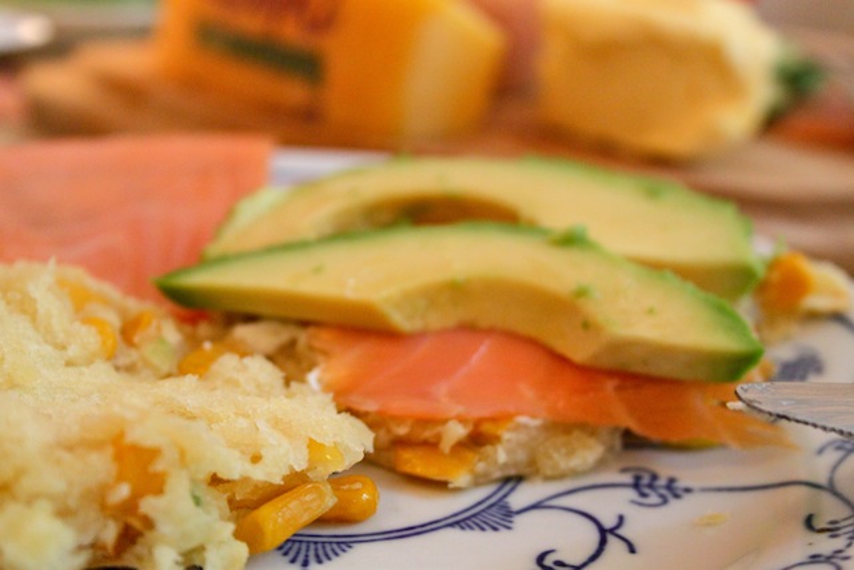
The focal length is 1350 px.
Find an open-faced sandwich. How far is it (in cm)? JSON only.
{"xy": [499, 309], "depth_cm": 18.5}
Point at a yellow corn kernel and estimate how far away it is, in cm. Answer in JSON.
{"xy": [284, 515], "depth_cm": 15.8}
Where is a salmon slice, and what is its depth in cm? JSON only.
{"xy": [521, 387], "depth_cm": 18.0}
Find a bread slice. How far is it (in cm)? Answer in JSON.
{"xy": [453, 435], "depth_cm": 17.6}
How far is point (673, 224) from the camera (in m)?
0.204
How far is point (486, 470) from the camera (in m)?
0.178
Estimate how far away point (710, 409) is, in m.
0.182
